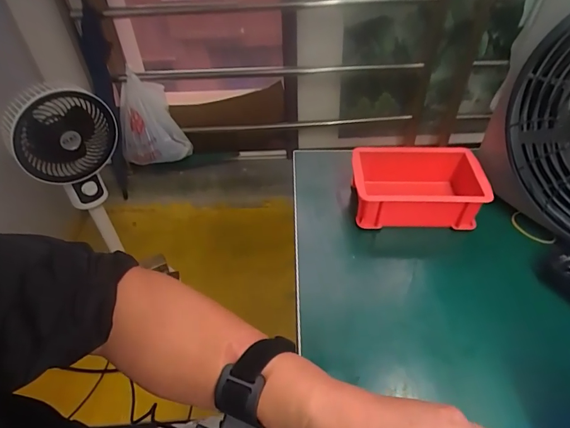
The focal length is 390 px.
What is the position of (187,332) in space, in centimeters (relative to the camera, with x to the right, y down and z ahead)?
(-7.8, 9.5, 31.4)

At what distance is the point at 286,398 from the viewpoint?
10.45 inches

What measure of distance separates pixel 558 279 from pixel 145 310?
1.357ft

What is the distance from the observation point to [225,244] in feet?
5.621

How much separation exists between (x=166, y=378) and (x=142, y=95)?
1.313 m

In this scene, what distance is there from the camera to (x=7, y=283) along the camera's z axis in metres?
0.257

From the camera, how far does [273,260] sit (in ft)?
5.410

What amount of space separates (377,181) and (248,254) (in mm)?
1211

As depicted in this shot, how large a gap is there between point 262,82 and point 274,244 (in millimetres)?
640

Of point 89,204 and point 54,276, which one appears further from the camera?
point 89,204

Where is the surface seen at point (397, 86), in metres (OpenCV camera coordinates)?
(0.382, -0.429, 1.330)

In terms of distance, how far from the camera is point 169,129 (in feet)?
4.872

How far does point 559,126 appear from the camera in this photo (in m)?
0.415

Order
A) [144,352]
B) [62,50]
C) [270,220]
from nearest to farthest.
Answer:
[144,352], [62,50], [270,220]

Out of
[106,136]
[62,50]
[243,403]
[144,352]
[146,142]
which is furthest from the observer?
[146,142]

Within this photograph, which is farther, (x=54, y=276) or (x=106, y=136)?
(x=106, y=136)

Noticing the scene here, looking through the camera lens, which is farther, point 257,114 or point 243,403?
point 257,114

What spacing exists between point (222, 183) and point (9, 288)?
4.712ft

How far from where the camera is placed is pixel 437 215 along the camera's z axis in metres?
0.455

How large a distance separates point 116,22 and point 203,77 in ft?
1.413

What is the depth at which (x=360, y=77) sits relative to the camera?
4.169 ft

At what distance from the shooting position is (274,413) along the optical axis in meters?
0.271

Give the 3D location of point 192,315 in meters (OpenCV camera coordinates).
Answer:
(-0.076, 0.083, 0.324)
